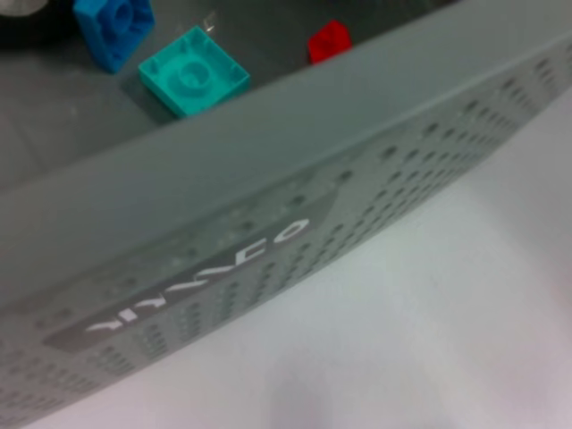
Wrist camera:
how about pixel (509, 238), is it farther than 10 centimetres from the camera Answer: yes
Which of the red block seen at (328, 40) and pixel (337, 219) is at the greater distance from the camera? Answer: red block seen at (328, 40)
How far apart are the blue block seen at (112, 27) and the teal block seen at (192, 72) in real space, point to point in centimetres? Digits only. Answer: 3
